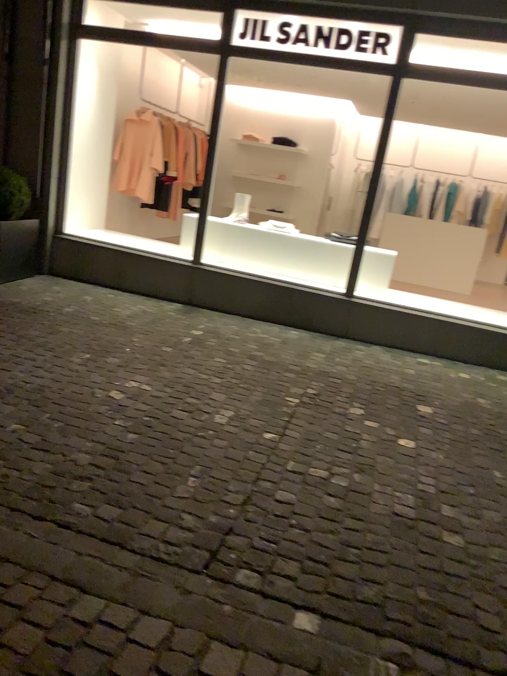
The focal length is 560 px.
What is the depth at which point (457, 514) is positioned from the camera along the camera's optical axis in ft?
8.38

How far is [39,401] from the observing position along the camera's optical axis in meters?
3.02

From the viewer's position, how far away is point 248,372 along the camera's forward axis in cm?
393

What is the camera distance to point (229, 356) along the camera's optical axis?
4.19 meters

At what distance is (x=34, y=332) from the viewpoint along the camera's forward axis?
4047mm

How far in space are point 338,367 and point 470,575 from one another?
2.29 meters

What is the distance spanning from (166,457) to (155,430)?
267mm

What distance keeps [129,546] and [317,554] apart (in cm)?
71

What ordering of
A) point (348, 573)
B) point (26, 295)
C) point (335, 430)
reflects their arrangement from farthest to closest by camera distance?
point (26, 295) → point (335, 430) → point (348, 573)

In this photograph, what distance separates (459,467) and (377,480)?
0.55m

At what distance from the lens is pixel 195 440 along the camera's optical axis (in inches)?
113

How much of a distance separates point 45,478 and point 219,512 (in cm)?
75

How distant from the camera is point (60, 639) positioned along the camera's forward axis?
5.22 ft

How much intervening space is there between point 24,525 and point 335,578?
3.82ft

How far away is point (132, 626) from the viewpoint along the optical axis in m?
1.69

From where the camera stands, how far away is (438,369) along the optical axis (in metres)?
4.65

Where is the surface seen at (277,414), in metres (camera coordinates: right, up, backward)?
(0.15, -0.50, -3.34)

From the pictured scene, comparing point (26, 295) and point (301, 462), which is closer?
point (301, 462)

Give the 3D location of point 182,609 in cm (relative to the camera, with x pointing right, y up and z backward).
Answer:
(-23, -90, -179)

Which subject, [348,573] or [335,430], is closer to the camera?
[348,573]

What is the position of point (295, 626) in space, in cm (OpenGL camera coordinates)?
(14, -95, -179)

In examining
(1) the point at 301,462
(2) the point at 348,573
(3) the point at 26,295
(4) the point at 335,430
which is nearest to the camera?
(2) the point at 348,573
